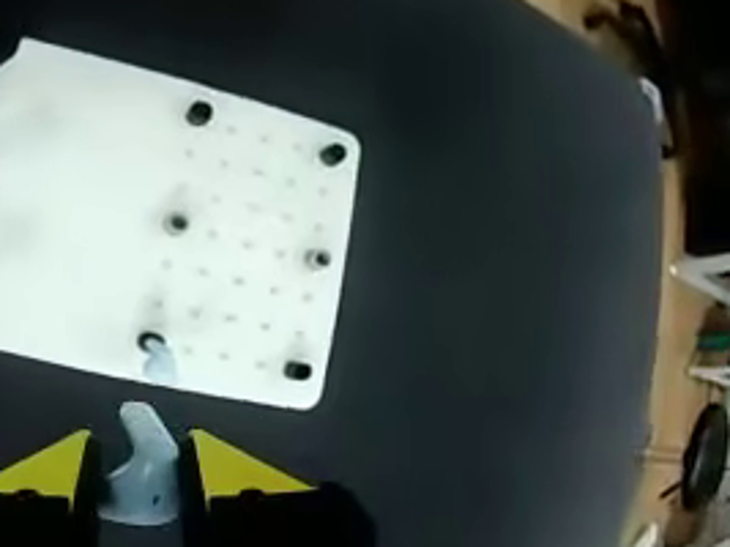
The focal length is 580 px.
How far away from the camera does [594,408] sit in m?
0.46

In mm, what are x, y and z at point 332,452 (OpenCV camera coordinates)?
(-14, 102, 323)

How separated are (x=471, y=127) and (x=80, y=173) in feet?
0.87

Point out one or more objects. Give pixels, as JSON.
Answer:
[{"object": "pale earbud", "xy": [135, 474]}]

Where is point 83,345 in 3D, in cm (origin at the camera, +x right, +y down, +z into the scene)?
(-13.2, 3.7, 25.2)

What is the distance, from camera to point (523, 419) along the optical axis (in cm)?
40.7

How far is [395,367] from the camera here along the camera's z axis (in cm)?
34.8

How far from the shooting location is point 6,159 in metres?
0.24

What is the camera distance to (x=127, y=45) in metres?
0.28

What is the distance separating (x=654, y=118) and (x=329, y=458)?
48.5 cm

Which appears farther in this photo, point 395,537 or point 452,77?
point 452,77

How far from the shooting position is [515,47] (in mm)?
439

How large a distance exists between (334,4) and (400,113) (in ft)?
0.27

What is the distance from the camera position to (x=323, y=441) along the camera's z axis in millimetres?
321

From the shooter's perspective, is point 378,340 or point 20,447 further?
point 378,340

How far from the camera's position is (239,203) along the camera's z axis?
299 mm

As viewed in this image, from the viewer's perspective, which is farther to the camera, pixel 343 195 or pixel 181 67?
pixel 343 195

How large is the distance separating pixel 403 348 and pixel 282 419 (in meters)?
0.09
